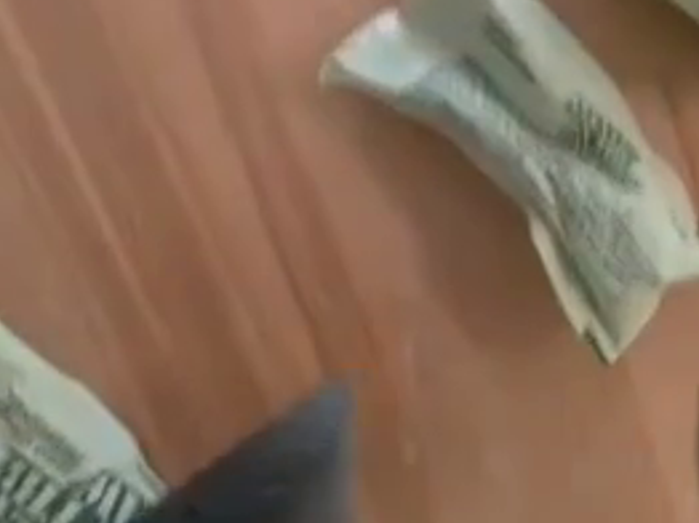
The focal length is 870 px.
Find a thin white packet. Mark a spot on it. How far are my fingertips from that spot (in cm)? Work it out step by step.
Where the fingertips would meet: pixel (546, 417), depth ~ 10.9 cm
Thin white packet: pixel (470, 57), depth ~ 12.4 cm
Ahead = object depth - fingertip depth = 12.4 - 10.9 = 1.5 cm
Right of the fingertips ~ -0.9 cm
Down from the fingertips ~ -4.9 cm
Distance = sqrt(ahead**2 + right**2 + down**2) = sqrt(1.5**2 + (-0.9)**2 + (-4.9)**2) = 5.2 cm
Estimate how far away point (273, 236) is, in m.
0.129
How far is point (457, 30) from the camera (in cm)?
12.4
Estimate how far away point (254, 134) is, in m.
0.127
